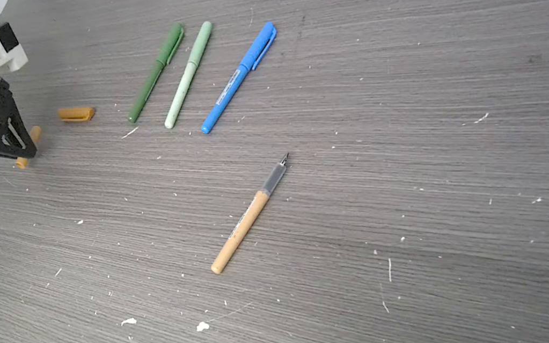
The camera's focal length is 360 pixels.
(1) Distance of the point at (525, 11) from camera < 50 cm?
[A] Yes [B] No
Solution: [A]
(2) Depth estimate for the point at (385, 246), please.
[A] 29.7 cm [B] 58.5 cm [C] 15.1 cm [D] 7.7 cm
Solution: [A]
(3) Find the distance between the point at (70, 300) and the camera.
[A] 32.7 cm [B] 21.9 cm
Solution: [A]
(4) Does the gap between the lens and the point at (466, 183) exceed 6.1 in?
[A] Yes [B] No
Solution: [A]
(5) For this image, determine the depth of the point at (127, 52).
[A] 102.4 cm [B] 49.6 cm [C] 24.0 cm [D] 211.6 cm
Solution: [B]
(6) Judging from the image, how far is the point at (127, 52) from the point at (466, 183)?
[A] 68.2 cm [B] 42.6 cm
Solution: [B]
